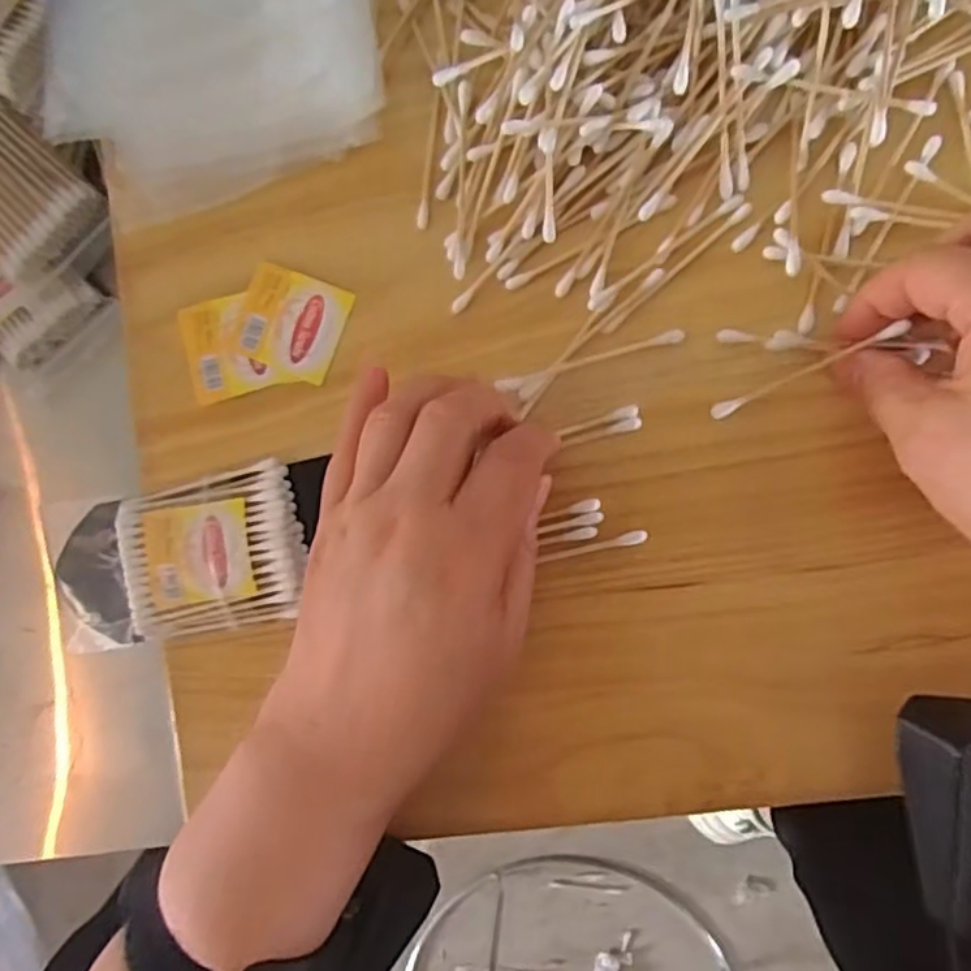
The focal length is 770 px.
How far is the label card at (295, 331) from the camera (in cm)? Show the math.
Edges: (315, 278), (276, 381)
True size ≈ 4.5 cm
Size in pixels = √((315 - 276)² + (381 - 278)²) = 110 px
Depth = focal length × true size / size in pixels = 770 × 4.5 / 110 = 31.5 cm
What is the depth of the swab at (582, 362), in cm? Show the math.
Edges: (499, 389), (686, 336)
True size ≈ 7.5 cm
Size in pixels = √((686 - 499)² + (389 - 336)²) = 194 px
Depth = focal length × true size / size in pixels = 770 × 7.5 / 194 = 29.8 cm
